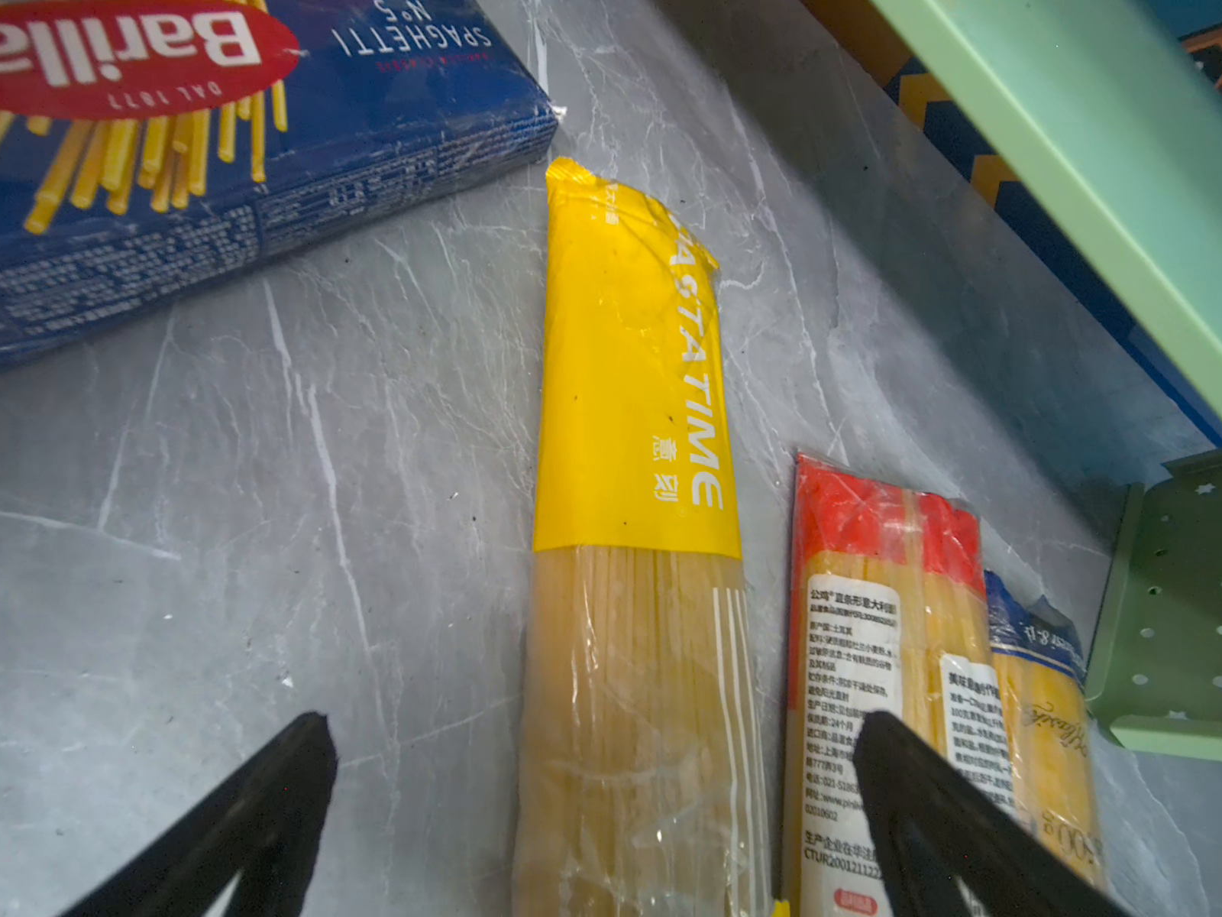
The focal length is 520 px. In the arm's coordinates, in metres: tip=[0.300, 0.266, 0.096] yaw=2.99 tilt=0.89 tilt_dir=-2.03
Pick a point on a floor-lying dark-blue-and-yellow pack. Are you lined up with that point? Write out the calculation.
Floor-lying dark-blue-and-yellow pack: at (123, 147)
Spot straight below the gripper: (505, 701)
Gap right in the image ~ -0.117 m
Gap up in the image ~ 0.130 m
Image right, in the arm's axes = (cos(yaw), sin(yaw)) = (cos(2.99), sin(2.99)) = (-0.989, 0.151)
Image up, in the arm's axes = (-sin(yaw), cos(yaw)) = (-0.151, -0.989)
Move = gap right * image right + gap up * image up = -0.117 * (-0.989, 0.151) + 0.130 * (-0.151, -0.989) = (0.096, -0.146) m
New position = tip + move = (0.300, 0.266) + (0.096, -0.146) = (0.396, 0.120) m
Length of the move = sqrt(0.096**2 + (-0.146)**2) = 0.175 m
Lined up (within 0.02 m)? 0.175 >= 0.02, so no
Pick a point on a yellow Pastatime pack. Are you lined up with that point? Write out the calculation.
Yellow Pastatime pack: at (637, 485)
Spot straight below the gripper: (505, 701)
Gap right in the image ~ 0.035 m
Gap up in the image ~ 0.063 m
Image right, in the arm's axes = (cos(yaw), sin(yaw)) = (cos(2.99), sin(2.99)) = (-0.989, 0.151)
Image up, in the arm's axes = (-sin(yaw), cos(yaw)) = (-0.151, -0.989)
Move = gap right * image right + gap up * image up = 0.035 * (-0.989, 0.151) + 0.063 * (-0.151, -0.989) = (-0.044, -0.057) m
New position = tip + move = (0.300, 0.266) + (-0.044, -0.057) = (0.256, 0.209) m
Length of the move = sqrt((-0.044)**2 + (-0.057)**2) = 0.072 m
Lined up (within 0.02 m)? 0.072 >= 0.02, so no
